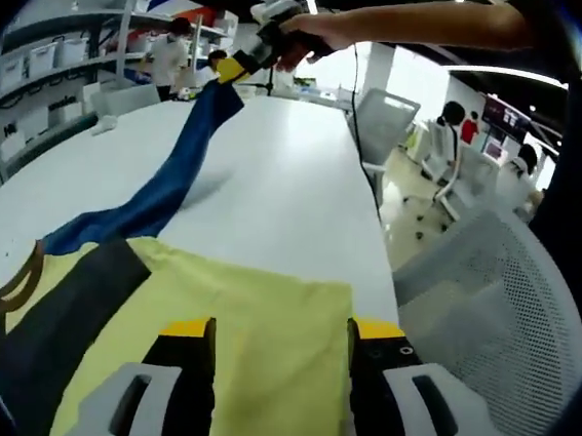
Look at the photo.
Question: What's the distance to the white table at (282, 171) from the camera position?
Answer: roughly 43.7 cm

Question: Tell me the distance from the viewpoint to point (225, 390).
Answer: roughly 12.3 cm

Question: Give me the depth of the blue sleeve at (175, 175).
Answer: roughly 26.3 cm

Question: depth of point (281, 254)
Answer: roughly 25.5 cm

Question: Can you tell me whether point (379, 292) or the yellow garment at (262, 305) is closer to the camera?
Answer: the yellow garment at (262, 305)

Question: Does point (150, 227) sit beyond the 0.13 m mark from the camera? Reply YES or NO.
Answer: YES

